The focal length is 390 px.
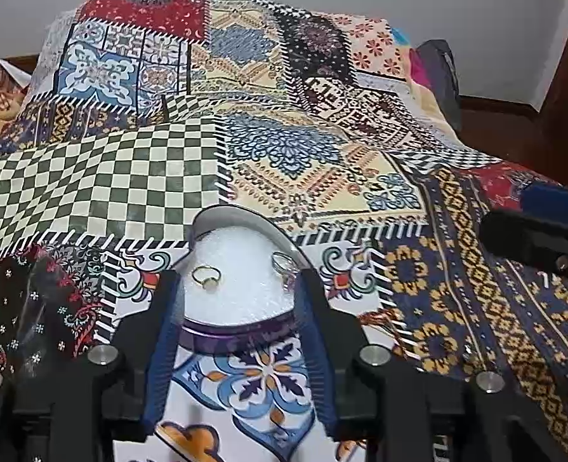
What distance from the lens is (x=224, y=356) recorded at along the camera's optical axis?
0.232m

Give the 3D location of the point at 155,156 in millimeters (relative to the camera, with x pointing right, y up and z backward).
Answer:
(-108, 62, -311)

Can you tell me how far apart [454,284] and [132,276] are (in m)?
0.256

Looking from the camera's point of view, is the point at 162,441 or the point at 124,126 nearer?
the point at 162,441

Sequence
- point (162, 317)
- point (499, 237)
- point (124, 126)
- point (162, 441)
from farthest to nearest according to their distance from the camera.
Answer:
point (124, 126) → point (162, 441) → point (499, 237) → point (162, 317)

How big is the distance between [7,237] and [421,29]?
1760 mm

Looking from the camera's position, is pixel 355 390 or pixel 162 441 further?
pixel 162 441

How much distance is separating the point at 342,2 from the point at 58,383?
5.339ft

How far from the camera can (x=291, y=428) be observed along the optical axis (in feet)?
0.664

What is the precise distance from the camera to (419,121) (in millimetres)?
656

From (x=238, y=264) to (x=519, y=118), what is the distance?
2.309m

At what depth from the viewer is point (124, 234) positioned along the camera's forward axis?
273 mm

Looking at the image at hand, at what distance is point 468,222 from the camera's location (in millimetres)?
338

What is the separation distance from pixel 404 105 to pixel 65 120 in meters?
0.587

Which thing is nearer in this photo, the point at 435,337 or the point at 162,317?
the point at 162,317

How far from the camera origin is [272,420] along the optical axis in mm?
203

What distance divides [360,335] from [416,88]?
2.566 feet

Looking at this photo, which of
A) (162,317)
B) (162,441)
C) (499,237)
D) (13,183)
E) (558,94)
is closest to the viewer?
(162,317)

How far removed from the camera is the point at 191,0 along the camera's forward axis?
2.162 ft

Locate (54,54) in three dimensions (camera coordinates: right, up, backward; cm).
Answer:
(-35.9, 27.2, -49.1)

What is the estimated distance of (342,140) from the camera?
390 millimetres

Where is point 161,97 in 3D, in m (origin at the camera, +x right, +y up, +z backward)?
(-0.177, 0.193, -0.524)

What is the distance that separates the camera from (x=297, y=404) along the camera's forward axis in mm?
214
